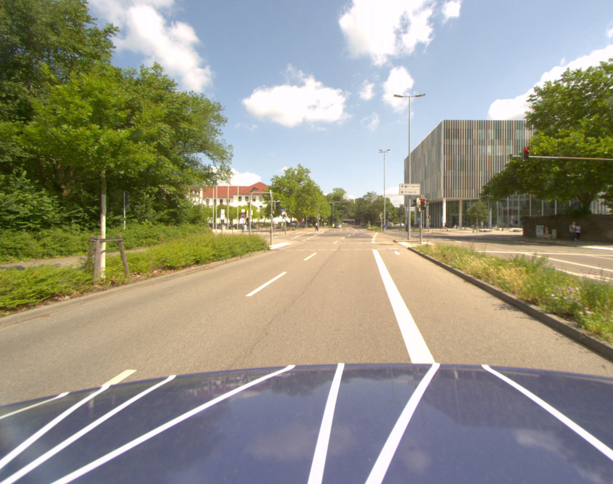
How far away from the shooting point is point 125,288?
7.47 metres

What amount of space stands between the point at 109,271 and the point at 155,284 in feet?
3.73

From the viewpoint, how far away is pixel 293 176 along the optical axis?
55414 mm

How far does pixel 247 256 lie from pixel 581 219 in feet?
93.4

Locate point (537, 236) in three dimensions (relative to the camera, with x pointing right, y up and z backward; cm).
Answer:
(2511, 57, -2748)

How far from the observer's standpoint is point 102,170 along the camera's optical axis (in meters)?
6.85

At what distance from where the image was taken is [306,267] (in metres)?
10.8

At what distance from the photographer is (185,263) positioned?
999 cm

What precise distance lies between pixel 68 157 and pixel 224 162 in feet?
81.5

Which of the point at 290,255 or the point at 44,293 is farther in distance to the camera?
the point at 290,255

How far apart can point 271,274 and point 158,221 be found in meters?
13.4

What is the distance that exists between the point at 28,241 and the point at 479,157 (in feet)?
259

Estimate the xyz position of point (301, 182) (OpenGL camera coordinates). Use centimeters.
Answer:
(-59, 1136, -5303)

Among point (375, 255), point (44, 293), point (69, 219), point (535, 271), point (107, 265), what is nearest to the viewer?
point (44, 293)

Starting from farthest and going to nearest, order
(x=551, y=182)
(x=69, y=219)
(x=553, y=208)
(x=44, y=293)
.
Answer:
(x=553, y=208), (x=551, y=182), (x=69, y=219), (x=44, y=293)

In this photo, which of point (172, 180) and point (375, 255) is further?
point (172, 180)

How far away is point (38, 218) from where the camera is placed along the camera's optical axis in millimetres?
13294

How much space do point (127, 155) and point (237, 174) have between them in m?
28.9

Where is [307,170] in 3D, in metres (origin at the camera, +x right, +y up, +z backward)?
(0.65, 14.08, -54.60)

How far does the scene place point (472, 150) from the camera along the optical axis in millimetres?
65330

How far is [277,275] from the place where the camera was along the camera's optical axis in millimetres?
9299

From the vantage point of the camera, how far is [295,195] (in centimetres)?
5274

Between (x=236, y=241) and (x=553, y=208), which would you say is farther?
(x=553, y=208)
